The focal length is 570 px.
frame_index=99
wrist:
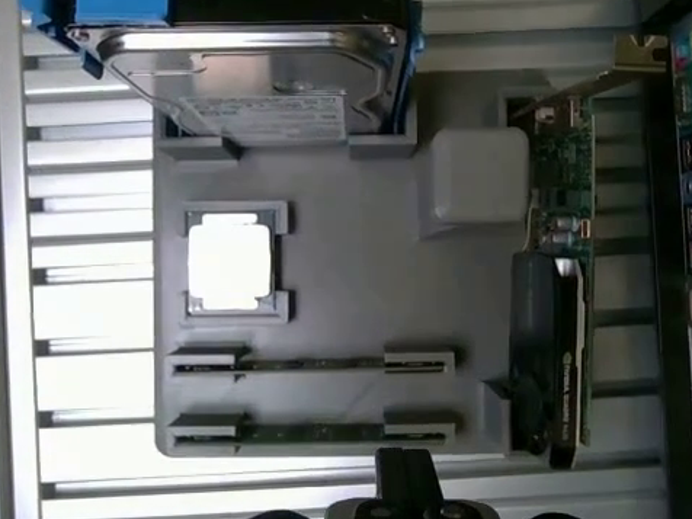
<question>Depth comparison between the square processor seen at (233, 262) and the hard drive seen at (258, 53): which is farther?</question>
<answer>The square processor is farther.</answer>
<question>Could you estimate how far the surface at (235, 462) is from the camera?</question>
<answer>That's 12.5 inches.</answer>
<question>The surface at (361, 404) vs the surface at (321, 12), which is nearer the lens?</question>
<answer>The surface at (321, 12), it seems.</answer>
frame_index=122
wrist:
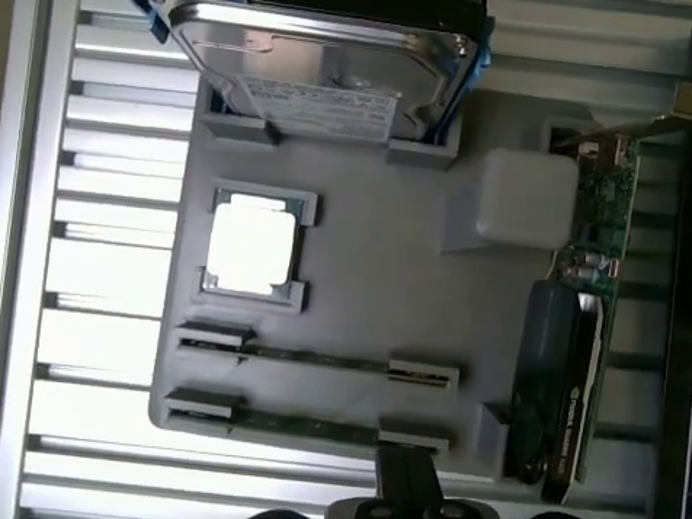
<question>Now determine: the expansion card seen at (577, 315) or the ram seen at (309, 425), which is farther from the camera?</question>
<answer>That would be the ram.</answer>
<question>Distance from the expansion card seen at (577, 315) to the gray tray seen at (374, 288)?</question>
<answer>That's roughly 4.3 inches.</answer>
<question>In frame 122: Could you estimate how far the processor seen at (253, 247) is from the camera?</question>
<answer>11.7 inches from the camera.</answer>
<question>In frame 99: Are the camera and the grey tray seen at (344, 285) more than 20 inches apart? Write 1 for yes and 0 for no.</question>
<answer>0</answer>
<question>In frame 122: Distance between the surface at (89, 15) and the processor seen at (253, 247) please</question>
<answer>About 6.7 inches, straight-line.</answer>
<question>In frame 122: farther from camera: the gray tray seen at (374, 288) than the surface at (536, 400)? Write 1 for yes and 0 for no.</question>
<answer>1</answer>
